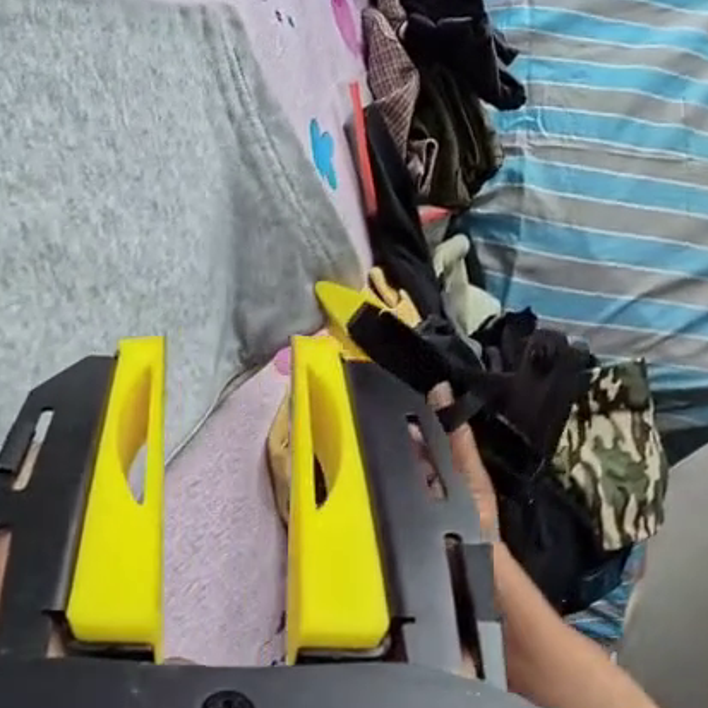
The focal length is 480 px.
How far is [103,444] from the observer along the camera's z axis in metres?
0.079

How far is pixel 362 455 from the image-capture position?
0.091m

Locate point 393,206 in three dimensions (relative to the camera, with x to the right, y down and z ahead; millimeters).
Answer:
(55, -183, 601)

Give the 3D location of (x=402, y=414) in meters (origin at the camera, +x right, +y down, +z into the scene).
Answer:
(0.010, 0.012, 0.102)

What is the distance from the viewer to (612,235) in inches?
37.76

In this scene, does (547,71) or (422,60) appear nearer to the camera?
(422,60)

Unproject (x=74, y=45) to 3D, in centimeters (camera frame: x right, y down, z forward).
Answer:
(-10.9, -13.4, 15.5)

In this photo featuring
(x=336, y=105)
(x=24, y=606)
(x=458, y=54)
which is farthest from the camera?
(x=458, y=54)

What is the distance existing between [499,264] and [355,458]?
3.361 feet

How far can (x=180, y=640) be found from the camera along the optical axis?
0.240 m

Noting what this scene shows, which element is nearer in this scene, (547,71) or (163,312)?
(163,312)

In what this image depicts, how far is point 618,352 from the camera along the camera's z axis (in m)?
0.987

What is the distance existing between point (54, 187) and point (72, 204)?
0.038 feet

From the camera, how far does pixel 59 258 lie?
0.156 meters

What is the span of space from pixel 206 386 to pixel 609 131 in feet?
3.521

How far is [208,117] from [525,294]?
0.899 metres

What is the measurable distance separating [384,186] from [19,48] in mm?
498

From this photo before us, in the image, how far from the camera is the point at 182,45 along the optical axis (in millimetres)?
230

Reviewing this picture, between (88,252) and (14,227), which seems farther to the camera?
(88,252)

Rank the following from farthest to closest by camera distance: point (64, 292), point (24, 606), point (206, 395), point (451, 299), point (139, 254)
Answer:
1. point (451, 299)
2. point (206, 395)
3. point (139, 254)
4. point (64, 292)
5. point (24, 606)

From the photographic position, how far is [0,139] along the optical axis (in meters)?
0.124

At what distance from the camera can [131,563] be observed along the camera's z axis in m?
0.063
